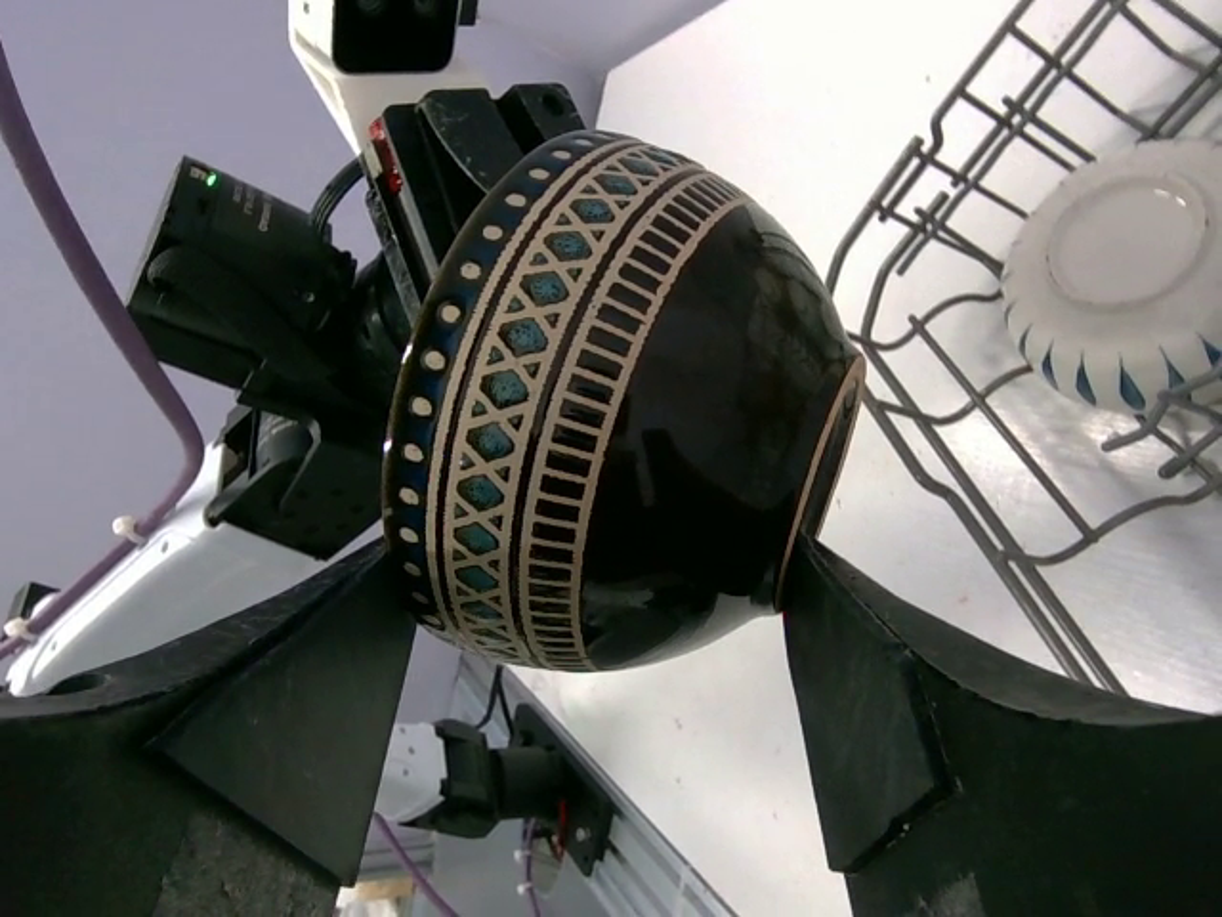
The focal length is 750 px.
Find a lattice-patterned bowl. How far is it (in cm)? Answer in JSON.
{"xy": [631, 392], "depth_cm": 11.3}
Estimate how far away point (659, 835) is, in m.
0.572
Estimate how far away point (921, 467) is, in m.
0.416
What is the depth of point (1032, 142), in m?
0.365
